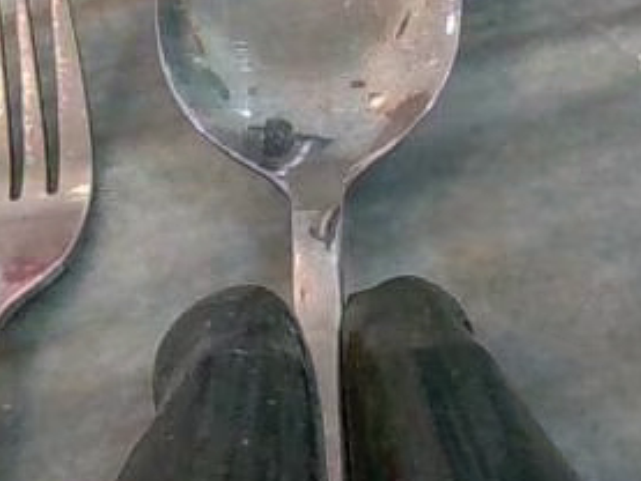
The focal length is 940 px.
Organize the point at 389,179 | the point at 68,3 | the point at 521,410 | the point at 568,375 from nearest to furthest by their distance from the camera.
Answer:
the point at 521,410 → the point at 568,375 → the point at 389,179 → the point at 68,3

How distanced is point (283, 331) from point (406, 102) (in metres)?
0.04

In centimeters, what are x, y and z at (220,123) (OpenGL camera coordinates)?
(-1.3, 1.5, -12.3)

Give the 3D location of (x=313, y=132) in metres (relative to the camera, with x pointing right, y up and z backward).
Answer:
(-0.001, 0.014, -0.122)

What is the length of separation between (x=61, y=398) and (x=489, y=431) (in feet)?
0.19

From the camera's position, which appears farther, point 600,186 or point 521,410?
point 600,186

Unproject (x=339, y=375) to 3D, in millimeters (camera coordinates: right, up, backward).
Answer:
(2, -14, -98)

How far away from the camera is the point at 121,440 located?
10.3 centimetres

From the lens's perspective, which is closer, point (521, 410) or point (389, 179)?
point (521, 410)

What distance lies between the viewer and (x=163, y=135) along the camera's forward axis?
0.13 metres

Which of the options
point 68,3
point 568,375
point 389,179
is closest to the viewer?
point 568,375

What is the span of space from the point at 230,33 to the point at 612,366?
0.207 feet

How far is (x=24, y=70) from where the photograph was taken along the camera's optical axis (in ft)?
0.47

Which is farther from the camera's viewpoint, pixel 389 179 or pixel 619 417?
pixel 389 179

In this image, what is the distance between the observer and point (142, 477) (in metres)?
0.07

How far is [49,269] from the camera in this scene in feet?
0.39

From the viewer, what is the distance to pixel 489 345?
0.10m

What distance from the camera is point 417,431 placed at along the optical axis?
7.1 centimetres

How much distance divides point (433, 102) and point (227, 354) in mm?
55

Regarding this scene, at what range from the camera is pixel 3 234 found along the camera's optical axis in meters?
0.12

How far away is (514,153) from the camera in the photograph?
0.396 feet

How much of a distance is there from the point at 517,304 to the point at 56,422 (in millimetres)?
54

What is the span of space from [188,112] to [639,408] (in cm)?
6.7
